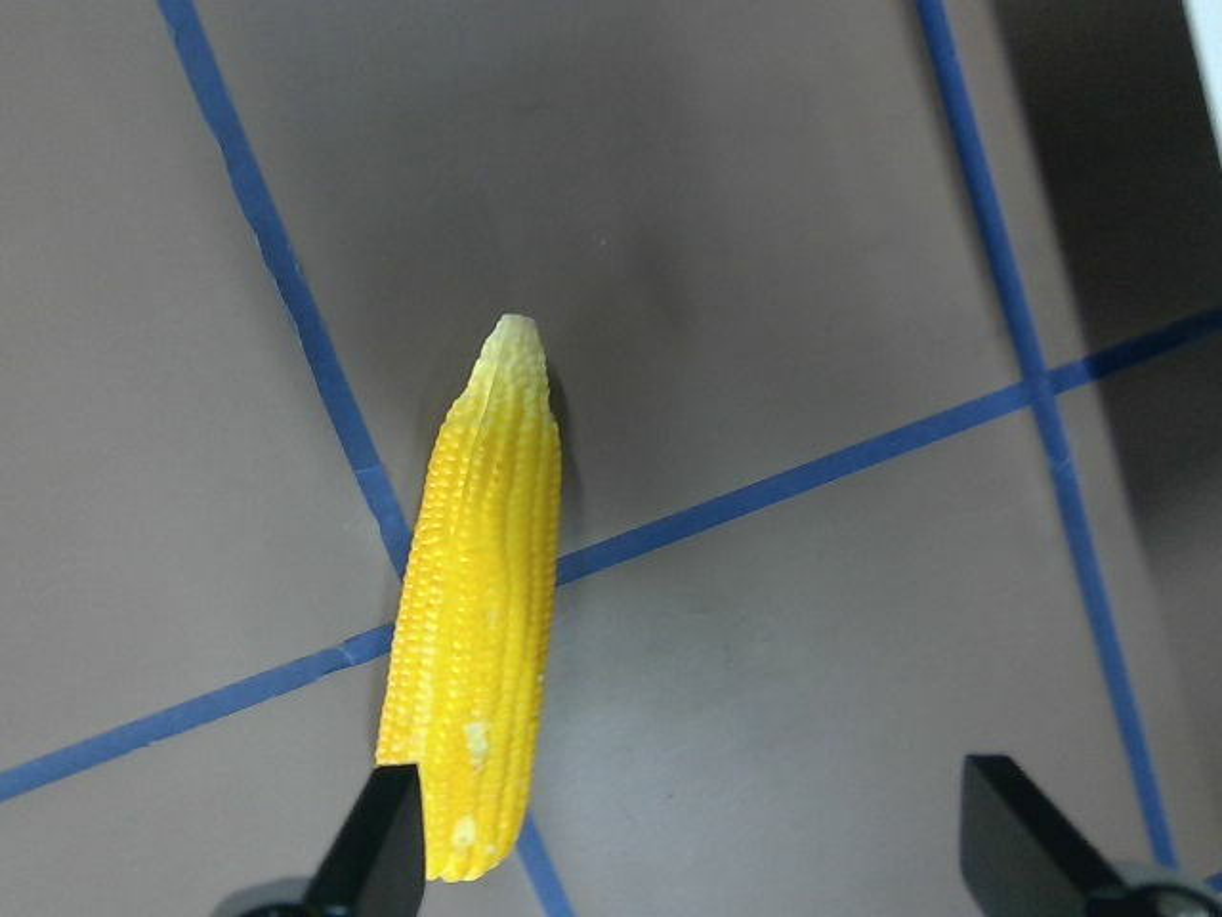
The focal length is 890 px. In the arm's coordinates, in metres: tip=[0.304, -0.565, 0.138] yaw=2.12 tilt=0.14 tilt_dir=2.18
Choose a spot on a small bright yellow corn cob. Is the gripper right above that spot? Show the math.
Small bright yellow corn cob: at (468, 654)
Going straight down, the gripper lands at: (599, 589)
Error right in the picture ~ -0.044 m
Error up in the picture ~ -0.008 m
Picture right, in the arm's axes = (cos(yaw), sin(yaw)) = (cos(2.12), sin(2.12)) = (-0.522, 0.853)
Picture up, in the arm's axes = (-sin(yaw), cos(yaw)) = (-0.853, -0.522)
Move = error right * picture right + error up * picture up = -0.044 * (-0.522, 0.853) + (-0.008) * (-0.853, -0.522) = (0.030, -0.033) m
New position = tip + move = (0.304, -0.565) + (0.030, -0.033) = (0.334, -0.598) m
Distance to move = sqrt(0.030**2 + (-0.033)**2) = 0.045 m
Lined up (within 0.02 m)? 0.045 >= 0.02, so no
